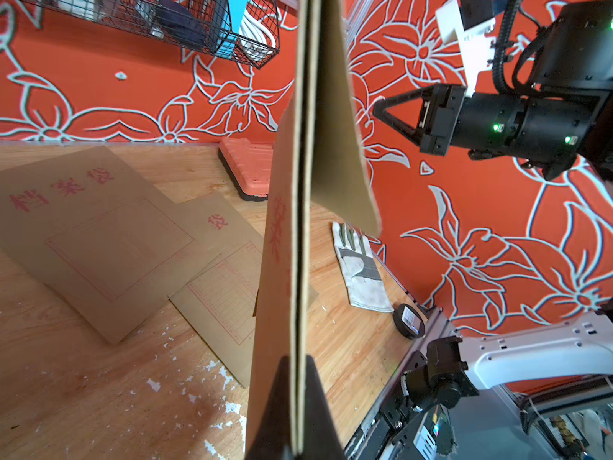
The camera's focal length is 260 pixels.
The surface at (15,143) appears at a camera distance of 445 mm.
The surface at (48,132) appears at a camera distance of 488 mm.
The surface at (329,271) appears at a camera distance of 650 mm.
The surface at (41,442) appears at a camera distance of 264 mm.
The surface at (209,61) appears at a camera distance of 594 mm.
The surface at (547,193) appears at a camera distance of 588 mm.
